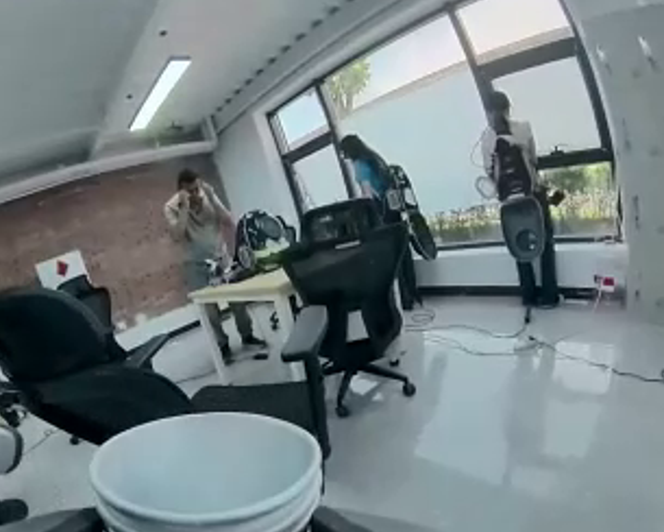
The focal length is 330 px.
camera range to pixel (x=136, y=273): 393 cm
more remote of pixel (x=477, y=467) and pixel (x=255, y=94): pixel (x=255, y=94)
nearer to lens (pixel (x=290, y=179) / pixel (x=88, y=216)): pixel (x=88, y=216)
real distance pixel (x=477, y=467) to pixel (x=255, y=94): 433 cm
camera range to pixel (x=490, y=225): 330 cm
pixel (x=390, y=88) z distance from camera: 356 cm
